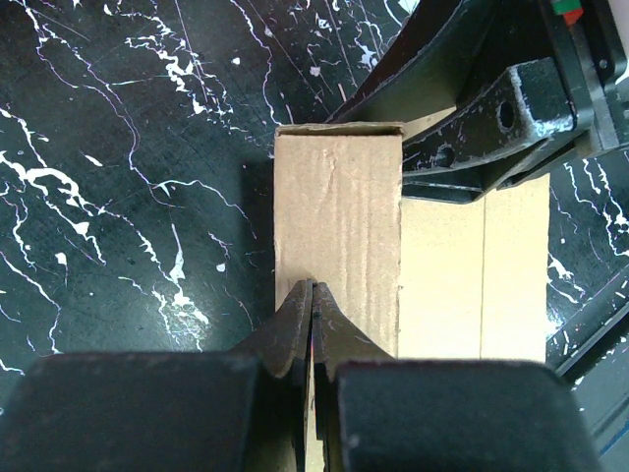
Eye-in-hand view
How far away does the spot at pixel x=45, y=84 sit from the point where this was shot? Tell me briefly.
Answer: The spot at pixel x=45, y=84 sits about 21.2 cm away.
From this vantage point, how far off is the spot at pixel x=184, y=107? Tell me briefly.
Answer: The spot at pixel x=184, y=107 sits about 22.7 cm away.
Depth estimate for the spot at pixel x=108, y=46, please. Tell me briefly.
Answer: Depth: 21.7 cm.
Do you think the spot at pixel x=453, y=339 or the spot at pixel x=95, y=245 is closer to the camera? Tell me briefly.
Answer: The spot at pixel x=95, y=245 is nearer.
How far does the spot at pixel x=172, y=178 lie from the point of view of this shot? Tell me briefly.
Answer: I'd say 22.9 cm.
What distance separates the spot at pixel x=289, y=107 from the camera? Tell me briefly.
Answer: Approximately 23.9 cm.
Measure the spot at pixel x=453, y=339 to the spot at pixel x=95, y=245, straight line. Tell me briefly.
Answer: Roughly 23.7 cm.
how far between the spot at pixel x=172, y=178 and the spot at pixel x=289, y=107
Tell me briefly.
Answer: About 8.4 cm.
